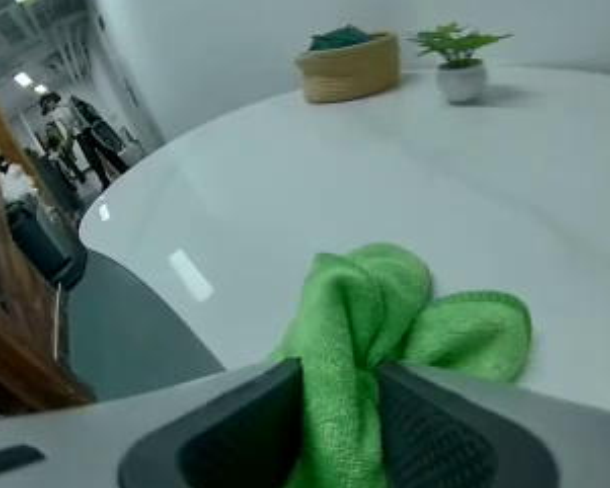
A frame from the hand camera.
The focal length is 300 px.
At which pixel can you see a green cloth, and how far away, in cm? Return JSON.
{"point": [388, 312], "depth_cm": 12.1}
